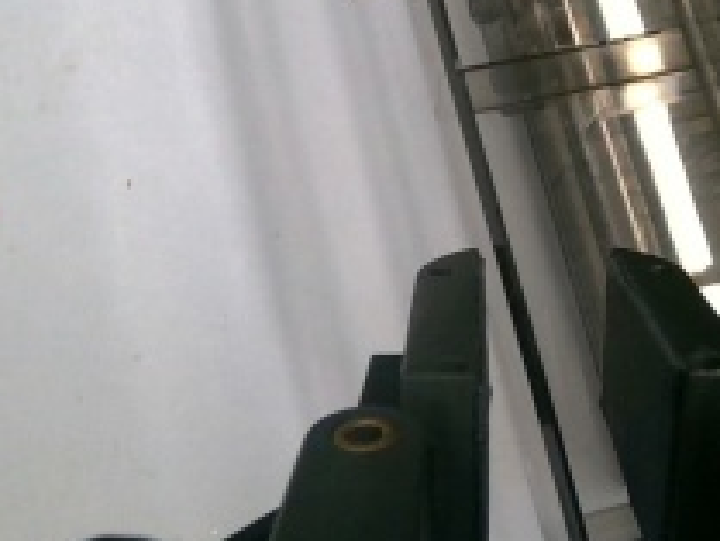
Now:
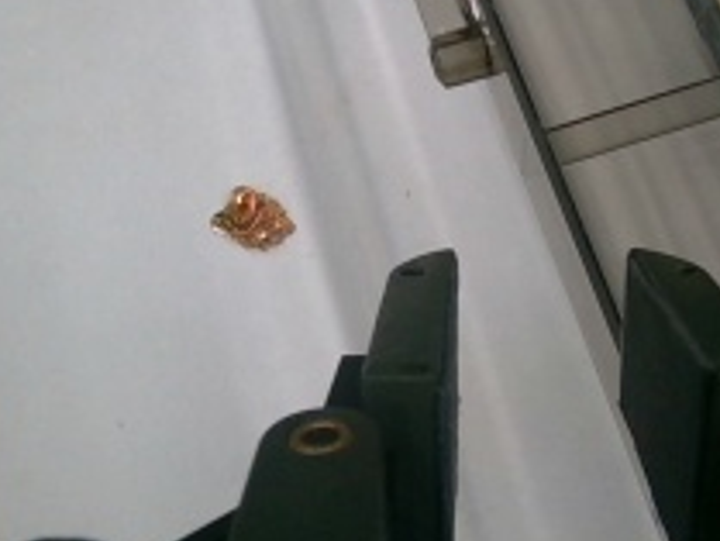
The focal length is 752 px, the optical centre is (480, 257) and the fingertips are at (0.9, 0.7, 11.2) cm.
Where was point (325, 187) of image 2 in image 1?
[40, 171]
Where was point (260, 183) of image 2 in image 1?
out of view
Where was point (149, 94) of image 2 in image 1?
out of view
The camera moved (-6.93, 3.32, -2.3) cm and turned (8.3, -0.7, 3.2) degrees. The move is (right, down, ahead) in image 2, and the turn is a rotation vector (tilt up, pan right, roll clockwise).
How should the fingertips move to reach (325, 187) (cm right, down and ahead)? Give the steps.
In image 1: (40, 171)
Lens distortion: small
Without the rotation = (40, 171) rotated by (-8.3, 0.7, -3.2) degrees = (53, 305)
Parallax in x = 53 - 325 = -272 px
Pixels from centre = 53 - 480 = -427 px
Depth = (focal length * move right - pixels from centre * move ahead) / parallax = (752 * (-6.93) - (-427) * (-2.3)) / (-272) = (-5211.36 - 982.1) / (-272) = -6193.46 / (-272) = 22.8 cm
Right of the camera = (x - centre x) * depth / focal length = (325 - 480) * 22.8 / 752 = -4.7 cm
Down from the camera = (y - centre y) * depth / focal length = (187 - 257) * 22.8 / 752 = -2.1 cm
Offset = (right, down, depth) - fingertips = (-4.7, -2.1, 22.8) - (0.9, 0.7, 11.2) = (-5.6, -2.8, 11.6) cm
Between the fingers? no
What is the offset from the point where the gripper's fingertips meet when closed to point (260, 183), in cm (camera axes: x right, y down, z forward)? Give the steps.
In image 1: out of view, so can't triangulate
Depth by eye ≈ 22.2 cm
Right of the camera = (x - centre x) * depth / focal length = (260 - 480) * 22.2 / 752 = -6.5 cm
Down from the camera = (y - centre y) * depth / focal length = (183 - 257) * 22.2 / 752 = -2.2 cm
Offset = (right, down, depth) - fingertips = (-6.5, -2.2, 22.2) - (0.9, 0.7, 11.2) = (-7.4, -2.9, 11.0) cm
Between the fingers? no
